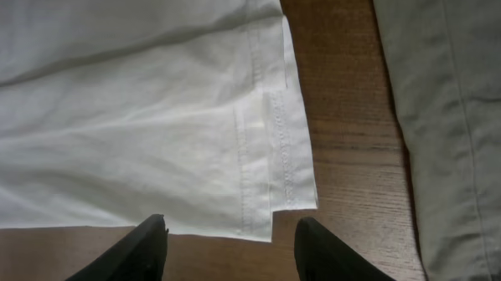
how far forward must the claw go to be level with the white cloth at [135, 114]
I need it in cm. Around 12.3 cm to go.
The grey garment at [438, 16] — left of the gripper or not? no
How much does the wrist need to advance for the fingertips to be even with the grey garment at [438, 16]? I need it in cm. Something like 8.3 cm.
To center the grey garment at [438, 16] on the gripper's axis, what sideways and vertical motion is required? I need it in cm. In the end effector's frame, pointing the fingers straight at the grey garment at [438, 16] calls for a shift of 10.9 cm to the right and 6.7 cm up.
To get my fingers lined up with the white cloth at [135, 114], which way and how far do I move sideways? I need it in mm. For the white cloth at [135, 114]: 74 mm to the left.
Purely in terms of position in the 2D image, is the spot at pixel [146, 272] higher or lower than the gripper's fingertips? The spot at pixel [146, 272] is lower in the 2D image.
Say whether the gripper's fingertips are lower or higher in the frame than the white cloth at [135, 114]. In the frame, the gripper's fingertips appear lower than the white cloth at [135, 114].
